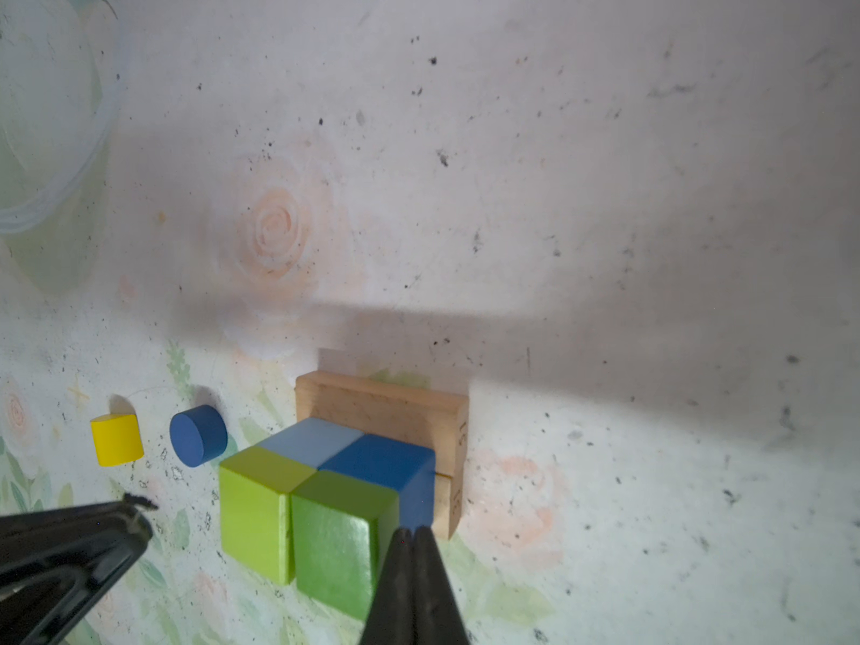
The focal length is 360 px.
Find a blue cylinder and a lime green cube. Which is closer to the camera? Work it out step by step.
Blue cylinder: pixel (198, 431), depth ≈ 19.6 cm
Lime green cube: pixel (258, 478), depth ≈ 11.1 cm
Comparison: 11.1 < 19.6
Answer: lime green cube
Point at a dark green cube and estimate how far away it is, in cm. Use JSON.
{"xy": [344, 509], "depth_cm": 9.8}
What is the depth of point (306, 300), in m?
0.168
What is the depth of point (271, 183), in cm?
16.7
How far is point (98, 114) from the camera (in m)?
0.219
